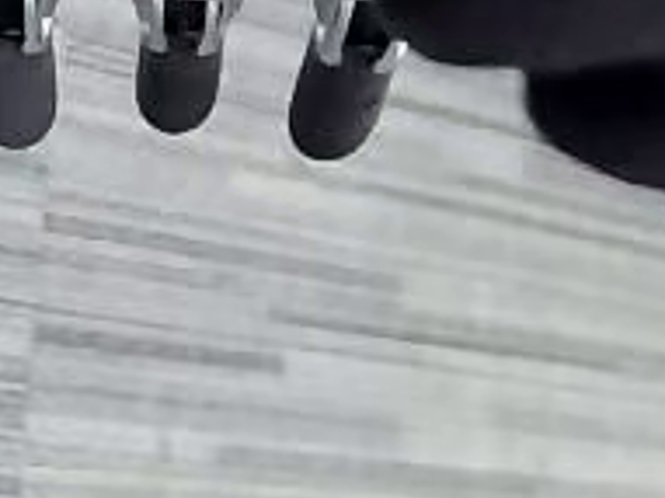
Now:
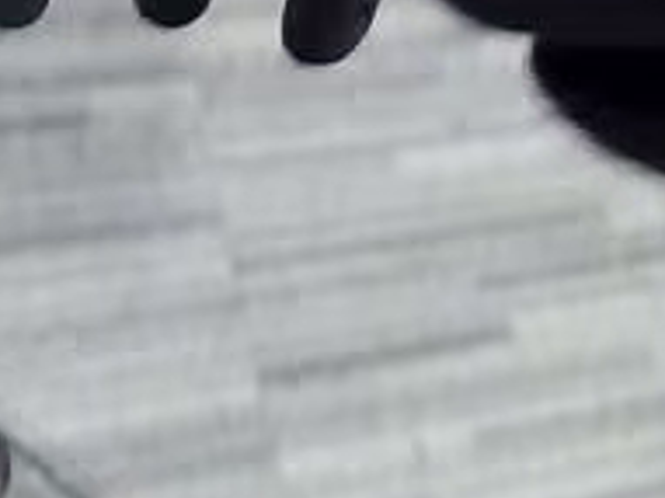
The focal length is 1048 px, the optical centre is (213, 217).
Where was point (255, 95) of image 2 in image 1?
[115, 67]
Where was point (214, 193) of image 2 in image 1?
[47, 145]
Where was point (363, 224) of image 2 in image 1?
[182, 217]
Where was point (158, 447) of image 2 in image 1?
out of view
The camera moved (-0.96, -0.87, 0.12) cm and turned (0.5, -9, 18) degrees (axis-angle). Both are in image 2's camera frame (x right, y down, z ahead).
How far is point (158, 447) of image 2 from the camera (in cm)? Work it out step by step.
Match in image 1: out of view, so can't triangulate
Depth ≈ 59.5 cm
